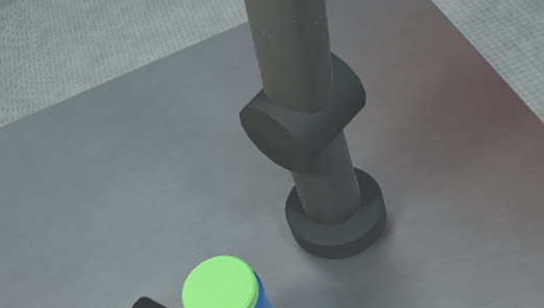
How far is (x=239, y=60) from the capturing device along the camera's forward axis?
1.044 meters

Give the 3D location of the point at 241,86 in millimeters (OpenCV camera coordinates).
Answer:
(-44, -96, 1006)

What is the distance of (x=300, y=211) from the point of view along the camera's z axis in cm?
79.4

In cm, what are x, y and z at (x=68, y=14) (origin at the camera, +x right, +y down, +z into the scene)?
(-76.4, -52.6, 257.8)

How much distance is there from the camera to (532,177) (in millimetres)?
792

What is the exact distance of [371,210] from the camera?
772 millimetres

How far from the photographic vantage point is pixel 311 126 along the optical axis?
2.092ft

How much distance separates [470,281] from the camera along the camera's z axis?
2.398ft

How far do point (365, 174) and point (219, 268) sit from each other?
229 millimetres

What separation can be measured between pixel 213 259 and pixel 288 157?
11.9 cm

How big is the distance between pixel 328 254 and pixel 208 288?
0.177m

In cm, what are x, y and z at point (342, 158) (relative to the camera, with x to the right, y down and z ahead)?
(6.9, 0.4, 70.9)

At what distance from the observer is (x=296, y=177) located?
0.727 meters

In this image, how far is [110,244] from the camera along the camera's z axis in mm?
878

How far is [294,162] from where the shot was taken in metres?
0.667
